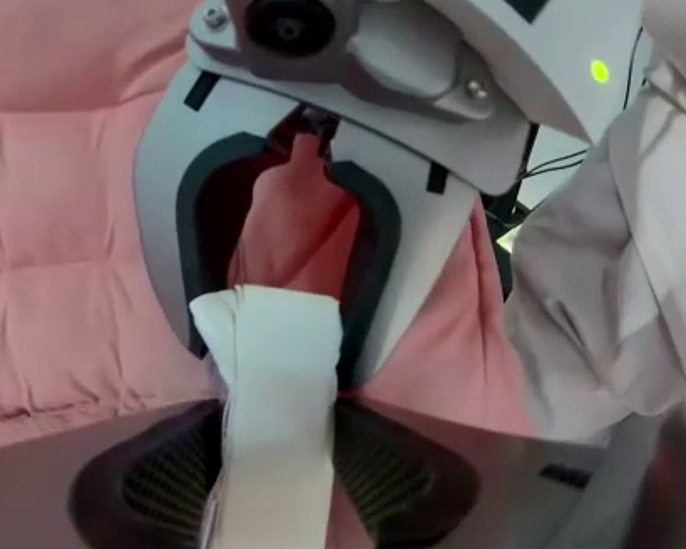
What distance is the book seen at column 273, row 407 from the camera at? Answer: 6.0 centimeters
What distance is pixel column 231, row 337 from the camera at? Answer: 8.4 centimeters
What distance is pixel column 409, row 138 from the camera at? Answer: 8.3 centimeters
